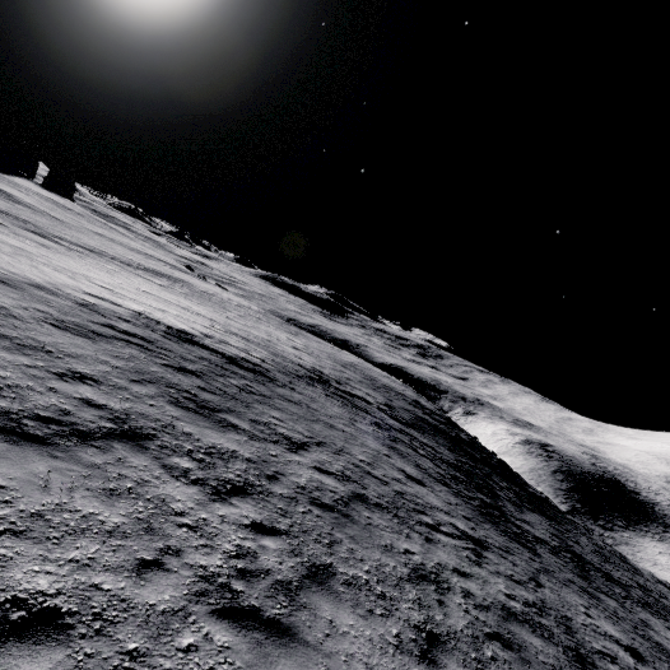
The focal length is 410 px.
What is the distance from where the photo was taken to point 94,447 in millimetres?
6696

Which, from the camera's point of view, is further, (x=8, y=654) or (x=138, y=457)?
(x=138, y=457)

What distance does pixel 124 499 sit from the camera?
5893 millimetres

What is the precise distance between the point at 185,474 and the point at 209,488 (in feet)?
1.65

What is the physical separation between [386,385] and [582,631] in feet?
77.2

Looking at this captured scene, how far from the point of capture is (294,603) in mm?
5774

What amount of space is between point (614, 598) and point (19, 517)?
23.1m

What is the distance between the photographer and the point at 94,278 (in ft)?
63.5

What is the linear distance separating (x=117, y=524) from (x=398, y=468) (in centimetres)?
1183

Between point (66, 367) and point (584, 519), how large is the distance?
84.6 meters

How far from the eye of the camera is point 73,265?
20.0 meters

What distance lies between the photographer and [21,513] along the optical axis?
4756 mm

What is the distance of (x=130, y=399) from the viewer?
8.93 metres

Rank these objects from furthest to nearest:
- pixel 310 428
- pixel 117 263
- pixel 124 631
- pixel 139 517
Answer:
pixel 117 263 > pixel 310 428 > pixel 139 517 > pixel 124 631

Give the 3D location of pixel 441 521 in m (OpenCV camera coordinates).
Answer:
(3.32, 5.84, 12.95)

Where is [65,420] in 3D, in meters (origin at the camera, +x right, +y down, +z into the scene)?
(-4.60, 1.47, 6.95)

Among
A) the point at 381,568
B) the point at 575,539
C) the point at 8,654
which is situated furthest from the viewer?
the point at 575,539

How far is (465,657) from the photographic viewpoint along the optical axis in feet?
22.8

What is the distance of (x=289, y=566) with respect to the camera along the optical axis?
6.47 m

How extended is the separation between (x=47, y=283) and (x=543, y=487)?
86641 millimetres

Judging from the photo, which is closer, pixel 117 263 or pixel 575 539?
pixel 575 539

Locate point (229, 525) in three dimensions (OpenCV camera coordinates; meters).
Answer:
(-1.70, 3.08, 6.64)

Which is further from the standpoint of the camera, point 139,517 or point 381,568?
point 381,568
